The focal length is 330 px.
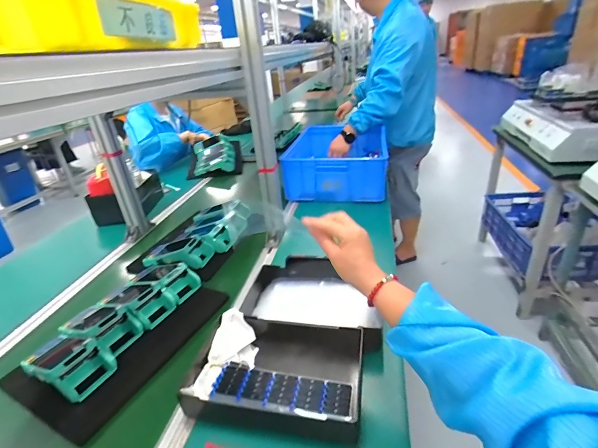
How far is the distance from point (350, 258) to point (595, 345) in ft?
3.630

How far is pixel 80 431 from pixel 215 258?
440 millimetres

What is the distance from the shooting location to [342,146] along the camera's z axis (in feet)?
4.595

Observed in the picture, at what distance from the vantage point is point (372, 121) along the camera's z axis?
4.448 feet

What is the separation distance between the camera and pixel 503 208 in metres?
1.873

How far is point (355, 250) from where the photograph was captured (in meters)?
0.434

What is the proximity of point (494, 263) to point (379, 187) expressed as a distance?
1.158 meters

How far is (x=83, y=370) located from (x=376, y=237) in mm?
866

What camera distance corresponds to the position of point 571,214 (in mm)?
1632

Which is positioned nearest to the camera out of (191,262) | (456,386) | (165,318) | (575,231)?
(456,386)

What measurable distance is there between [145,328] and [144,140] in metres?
1.132

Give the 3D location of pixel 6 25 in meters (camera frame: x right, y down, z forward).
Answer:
(-0.293, -0.200, 0.334)

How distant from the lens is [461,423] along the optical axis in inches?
13.37

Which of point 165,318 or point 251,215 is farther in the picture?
point 251,215

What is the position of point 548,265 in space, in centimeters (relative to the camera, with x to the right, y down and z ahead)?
(103.7, 17.2, 138.2)

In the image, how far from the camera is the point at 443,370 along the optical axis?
1.131 ft

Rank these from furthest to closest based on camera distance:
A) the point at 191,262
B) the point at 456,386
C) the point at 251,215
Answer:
the point at 251,215, the point at 191,262, the point at 456,386

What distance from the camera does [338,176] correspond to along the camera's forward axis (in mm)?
1063

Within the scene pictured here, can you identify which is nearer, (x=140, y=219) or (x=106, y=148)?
(x=106, y=148)

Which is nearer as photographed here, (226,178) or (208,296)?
(208,296)

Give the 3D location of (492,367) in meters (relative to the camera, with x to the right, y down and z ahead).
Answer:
(0.187, 0.139, 0.321)

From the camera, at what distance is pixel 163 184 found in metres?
1.373

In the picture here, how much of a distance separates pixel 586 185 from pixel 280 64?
1960 millimetres
